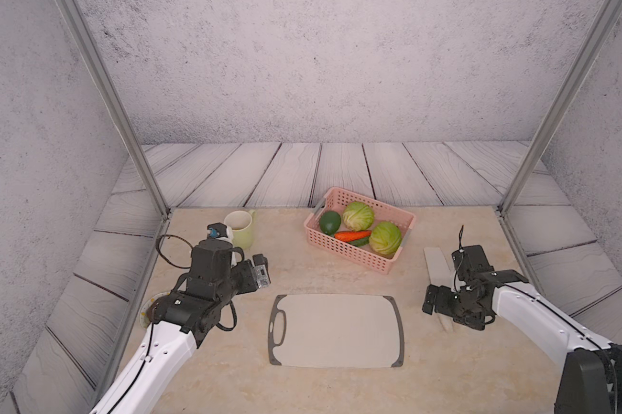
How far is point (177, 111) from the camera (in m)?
1.001
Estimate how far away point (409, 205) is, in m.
1.270
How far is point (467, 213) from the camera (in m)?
1.232
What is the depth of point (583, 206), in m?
0.919
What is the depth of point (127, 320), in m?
1.015
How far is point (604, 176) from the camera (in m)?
0.850
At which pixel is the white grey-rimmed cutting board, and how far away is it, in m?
(362, 330), 0.947 m
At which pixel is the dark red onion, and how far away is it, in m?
(151, 311), 0.919 m
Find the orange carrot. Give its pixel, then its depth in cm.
(344, 237), 112.8 cm
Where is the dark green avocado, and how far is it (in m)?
(329, 223), 1.149 m
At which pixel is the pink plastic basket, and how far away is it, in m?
(334, 199), 1.216 m
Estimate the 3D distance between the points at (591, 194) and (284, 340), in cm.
84.8
